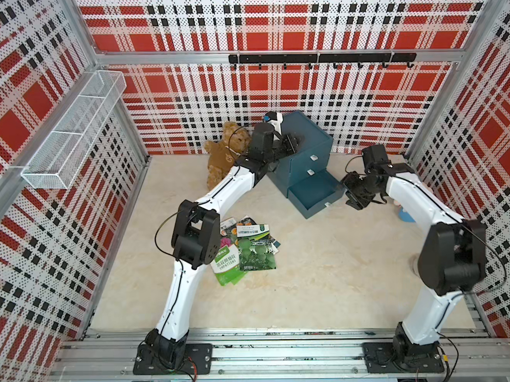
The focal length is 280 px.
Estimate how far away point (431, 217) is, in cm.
53.2
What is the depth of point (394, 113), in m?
1.124
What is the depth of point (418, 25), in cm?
86.4
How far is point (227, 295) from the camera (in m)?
0.867
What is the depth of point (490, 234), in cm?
84.6
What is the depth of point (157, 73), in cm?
98.7
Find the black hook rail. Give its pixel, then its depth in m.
(409, 58), 0.909 m
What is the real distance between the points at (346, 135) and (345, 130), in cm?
2.5
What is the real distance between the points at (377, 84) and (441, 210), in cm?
64.1
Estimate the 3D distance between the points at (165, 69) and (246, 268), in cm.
72.2
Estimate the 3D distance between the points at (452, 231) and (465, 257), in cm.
7.0
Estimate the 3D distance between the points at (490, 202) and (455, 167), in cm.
19.3
